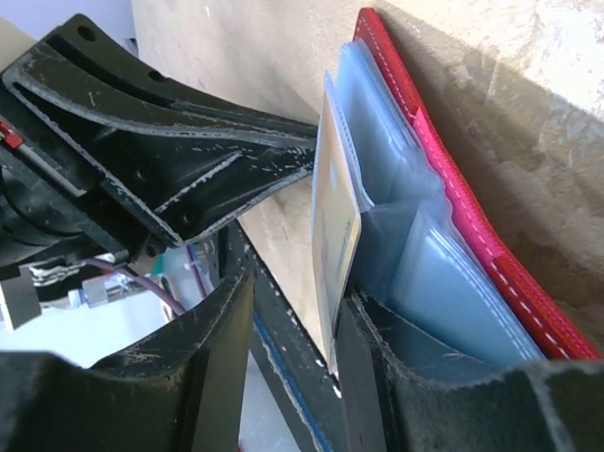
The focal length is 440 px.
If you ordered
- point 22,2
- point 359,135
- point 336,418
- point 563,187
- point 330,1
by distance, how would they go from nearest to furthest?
point 563,187
point 359,135
point 330,1
point 336,418
point 22,2

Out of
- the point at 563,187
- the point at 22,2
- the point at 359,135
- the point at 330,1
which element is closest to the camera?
the point at 563,187

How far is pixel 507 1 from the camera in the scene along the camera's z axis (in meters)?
0.104

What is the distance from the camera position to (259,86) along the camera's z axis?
24.4 centimetres

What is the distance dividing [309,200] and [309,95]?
0.175 feet

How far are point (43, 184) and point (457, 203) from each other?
0.156 meters

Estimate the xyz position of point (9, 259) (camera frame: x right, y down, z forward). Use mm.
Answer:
(-161, 18, 236)

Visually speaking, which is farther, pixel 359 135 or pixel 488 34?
pixel 359 135

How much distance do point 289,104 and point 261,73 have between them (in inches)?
1.32

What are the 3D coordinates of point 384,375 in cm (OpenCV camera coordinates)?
(1.2, 2.3, 6.6)

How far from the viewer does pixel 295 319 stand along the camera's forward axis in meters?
0.287

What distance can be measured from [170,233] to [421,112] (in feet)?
0.419

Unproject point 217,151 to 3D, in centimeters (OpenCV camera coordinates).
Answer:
(-3.6, -3.2, 18.6)

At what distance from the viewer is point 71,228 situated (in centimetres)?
21.1

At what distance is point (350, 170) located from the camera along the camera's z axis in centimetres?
12.0

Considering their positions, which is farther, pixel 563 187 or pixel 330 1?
pixel 330 1

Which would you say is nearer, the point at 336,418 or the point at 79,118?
the point at 79,118

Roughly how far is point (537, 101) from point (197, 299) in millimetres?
522

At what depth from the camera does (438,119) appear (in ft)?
0.436

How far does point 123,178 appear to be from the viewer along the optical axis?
7.22 inches

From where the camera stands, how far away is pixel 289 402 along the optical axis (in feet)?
1.057

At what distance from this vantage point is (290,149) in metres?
0.183

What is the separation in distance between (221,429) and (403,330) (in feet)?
0.140
